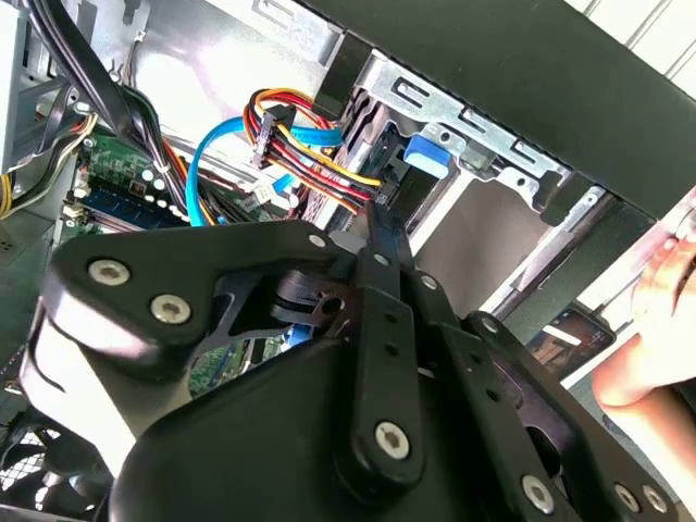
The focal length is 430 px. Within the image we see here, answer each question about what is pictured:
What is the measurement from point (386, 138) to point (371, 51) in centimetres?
4.5

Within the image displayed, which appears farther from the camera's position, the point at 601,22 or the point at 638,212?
the point at 601,22

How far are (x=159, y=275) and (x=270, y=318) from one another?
0.037 metres

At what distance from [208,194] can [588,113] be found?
0.207m

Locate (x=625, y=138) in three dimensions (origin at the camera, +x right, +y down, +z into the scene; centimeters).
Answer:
(9.2, -3.9, 14.0)

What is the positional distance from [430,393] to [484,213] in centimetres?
18.8

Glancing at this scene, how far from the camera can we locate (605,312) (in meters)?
0.412

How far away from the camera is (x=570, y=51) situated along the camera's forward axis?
0.126m

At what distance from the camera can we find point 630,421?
1.883ft

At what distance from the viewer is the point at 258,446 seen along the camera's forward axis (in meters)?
0.062

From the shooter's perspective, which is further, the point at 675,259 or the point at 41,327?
the point at 675,259

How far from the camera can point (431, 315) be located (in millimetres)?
109

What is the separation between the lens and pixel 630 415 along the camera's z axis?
0.570 m

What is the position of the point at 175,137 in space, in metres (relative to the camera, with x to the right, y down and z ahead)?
(-0.125, -0.088, 0.312)

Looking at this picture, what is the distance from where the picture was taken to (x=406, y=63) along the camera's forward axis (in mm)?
127

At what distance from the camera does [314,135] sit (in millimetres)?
188

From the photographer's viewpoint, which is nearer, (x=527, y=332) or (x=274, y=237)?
(x=274, y=237)

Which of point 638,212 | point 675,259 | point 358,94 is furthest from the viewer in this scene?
point 675,259

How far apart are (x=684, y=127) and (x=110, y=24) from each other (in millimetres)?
256

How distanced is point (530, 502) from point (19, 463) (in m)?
0.398

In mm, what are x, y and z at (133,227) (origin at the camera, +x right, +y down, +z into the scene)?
(-150, -21, 301)

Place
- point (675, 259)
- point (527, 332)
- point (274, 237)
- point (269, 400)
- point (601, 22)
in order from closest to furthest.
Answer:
point (269, 400) < point (274, 237) < point (527, 332) < point (601, 22) < point (675, 259)

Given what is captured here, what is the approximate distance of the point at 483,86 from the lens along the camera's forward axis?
0.428 feet
